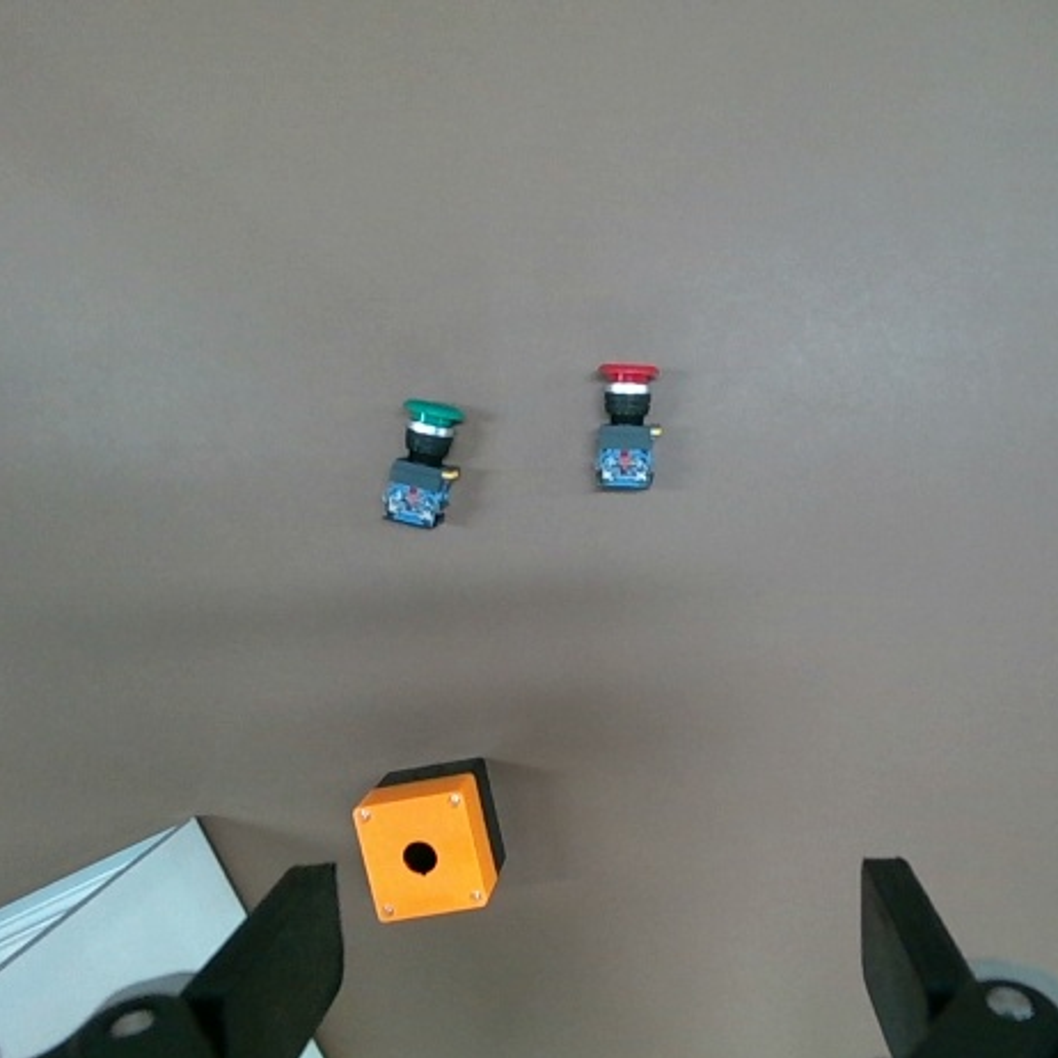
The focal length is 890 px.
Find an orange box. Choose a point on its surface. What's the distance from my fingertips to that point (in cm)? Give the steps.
Where the fingertips would meet: pixel (602, 876), depth: about 16.4 cm
Orange box: pixel (429, 830), depth: about 56.0 cm
Forward = object depth - fingertip depth = 56.0 - 16.4 = 39.6 cm
Right of the fingertips: about -13.5 cm
Down from the fingertips: about 11.6 cm
Total distance = sqrt(forward^2 + right^2 + down^2) = sqrt(39.6^2 + (-13.5)^2 + 11.6^2) = 43.4 cm
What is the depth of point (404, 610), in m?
0.60
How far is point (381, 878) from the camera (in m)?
0.56
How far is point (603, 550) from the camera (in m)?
0.59
